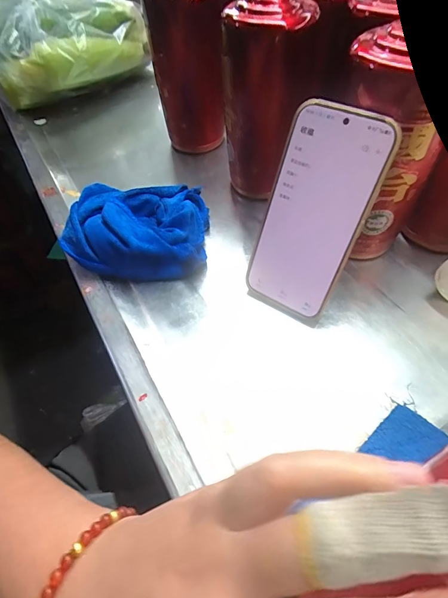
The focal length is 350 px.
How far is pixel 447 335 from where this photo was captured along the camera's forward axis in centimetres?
29.1

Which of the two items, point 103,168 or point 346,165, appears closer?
point 346,165

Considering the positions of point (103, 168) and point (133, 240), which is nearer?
point (133, 240)

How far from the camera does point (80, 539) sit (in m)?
0.165

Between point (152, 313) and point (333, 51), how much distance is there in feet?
0.932

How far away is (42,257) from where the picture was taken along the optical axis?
1002 mm

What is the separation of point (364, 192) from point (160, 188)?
0.712ft

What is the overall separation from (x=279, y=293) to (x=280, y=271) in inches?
0.81

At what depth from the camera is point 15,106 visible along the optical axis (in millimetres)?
569

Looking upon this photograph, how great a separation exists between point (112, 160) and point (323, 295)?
527 millimetres

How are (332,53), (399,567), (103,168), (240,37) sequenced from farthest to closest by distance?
(103,168), (332,53), (240,37), (399,567)

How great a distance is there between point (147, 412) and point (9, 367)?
993mm

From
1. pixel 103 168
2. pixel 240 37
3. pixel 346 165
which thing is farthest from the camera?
pixel 103 168

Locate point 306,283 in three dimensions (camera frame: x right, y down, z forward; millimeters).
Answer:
(69, -13, 290)

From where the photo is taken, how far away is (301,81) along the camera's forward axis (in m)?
0.318

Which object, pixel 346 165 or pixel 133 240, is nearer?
pixel 346 165

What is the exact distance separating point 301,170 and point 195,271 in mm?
134

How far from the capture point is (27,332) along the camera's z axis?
3.626 feet

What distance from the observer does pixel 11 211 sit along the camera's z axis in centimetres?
104.5

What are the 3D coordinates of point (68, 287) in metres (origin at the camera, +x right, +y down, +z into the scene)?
(-0.500, -0.038, 1.127)

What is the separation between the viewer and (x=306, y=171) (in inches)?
10.16

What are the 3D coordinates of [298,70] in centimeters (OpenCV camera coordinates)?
(6.5, -20.1, 30.8)

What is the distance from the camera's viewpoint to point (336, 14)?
287 millimetres
